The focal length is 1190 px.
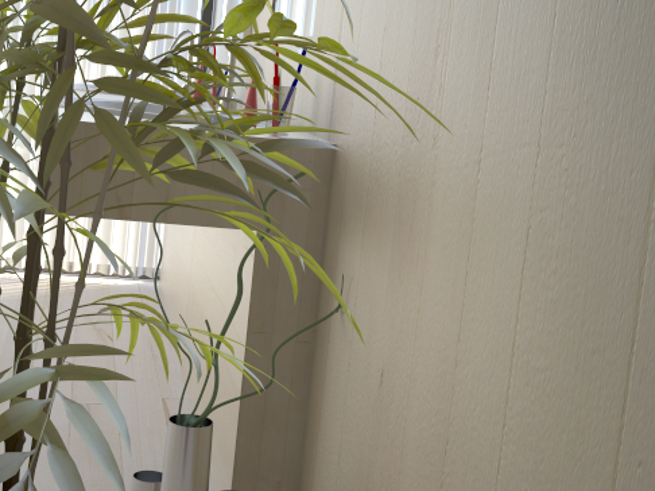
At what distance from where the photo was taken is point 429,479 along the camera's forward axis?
1541 millimetres

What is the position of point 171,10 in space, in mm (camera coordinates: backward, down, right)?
(-4590, -915, -606)

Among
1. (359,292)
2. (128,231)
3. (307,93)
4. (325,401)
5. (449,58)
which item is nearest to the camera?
(449,58)

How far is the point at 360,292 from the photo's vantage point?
197 centimetres

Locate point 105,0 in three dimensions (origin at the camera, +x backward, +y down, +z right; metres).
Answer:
(-4.57, -0.95, -0.86)

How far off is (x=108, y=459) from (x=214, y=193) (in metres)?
1.32

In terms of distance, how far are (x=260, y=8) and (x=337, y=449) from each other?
1.31 metres

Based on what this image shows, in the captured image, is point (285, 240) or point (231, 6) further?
point (231, 6)

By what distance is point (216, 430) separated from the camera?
2604mm

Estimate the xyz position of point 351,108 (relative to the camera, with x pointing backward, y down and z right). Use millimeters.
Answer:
(-2145, -247, 42)

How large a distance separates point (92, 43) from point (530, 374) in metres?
0.55

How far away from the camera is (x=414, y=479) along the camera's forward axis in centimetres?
160

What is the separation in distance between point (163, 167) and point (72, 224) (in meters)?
2.53

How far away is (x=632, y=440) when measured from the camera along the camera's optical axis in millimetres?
1010

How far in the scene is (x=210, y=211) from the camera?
45.5 inches

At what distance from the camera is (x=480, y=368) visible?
1382 millimetres

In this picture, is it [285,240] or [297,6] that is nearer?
[285,240]

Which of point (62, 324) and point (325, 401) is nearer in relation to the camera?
point (325, 401)

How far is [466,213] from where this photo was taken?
1.47 metres

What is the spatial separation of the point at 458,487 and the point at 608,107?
537 mm

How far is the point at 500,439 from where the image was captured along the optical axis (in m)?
1.31

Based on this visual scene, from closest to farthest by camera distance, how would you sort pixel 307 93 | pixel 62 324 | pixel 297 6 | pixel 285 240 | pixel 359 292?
pixel 285 240 → pixel 359 292 → pixel 307 93 → pixel 297 6 → pixel 62 324

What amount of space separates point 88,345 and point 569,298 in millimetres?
463
